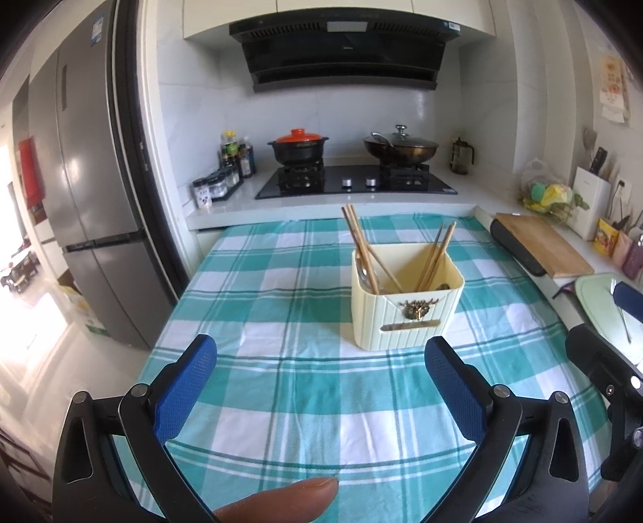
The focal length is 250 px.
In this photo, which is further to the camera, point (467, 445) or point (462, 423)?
point (467, 445)

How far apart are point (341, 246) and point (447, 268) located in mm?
330

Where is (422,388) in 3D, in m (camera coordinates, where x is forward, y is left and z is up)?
(0.316, -0.153, -0.181)

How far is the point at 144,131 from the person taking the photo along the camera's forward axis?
0.537m

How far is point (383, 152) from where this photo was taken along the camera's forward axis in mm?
852

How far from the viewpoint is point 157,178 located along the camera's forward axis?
0.633 metres

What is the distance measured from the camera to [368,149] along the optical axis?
36.10 inches

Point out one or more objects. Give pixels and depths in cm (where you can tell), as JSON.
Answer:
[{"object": "wok", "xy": [400, 147], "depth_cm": 79.3}, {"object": "cream utensil holder", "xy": [406, 310], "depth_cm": 32.3}, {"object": "stove", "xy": [354, 181], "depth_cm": 91.6}, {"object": "green checked tablecloth", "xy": [289, 386], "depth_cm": 34.0}, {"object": "fridge", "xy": [93, 181]}, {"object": "black pot", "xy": [299, 147], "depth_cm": 87.1}]

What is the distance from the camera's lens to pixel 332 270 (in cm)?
56.6

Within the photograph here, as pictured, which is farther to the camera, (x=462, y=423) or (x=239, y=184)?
(x=239, y=184)

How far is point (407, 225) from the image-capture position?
28.54 inches

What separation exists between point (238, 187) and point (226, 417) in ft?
3.074

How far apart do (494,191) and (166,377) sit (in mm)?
1190

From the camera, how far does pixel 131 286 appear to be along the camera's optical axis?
91.7 centimetres

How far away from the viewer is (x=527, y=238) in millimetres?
493

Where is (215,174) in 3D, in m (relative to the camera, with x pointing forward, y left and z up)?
(0.875, 0.411, 0.364)

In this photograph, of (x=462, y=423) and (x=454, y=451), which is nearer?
(x=462, y=423)

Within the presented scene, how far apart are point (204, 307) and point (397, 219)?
60.4cm
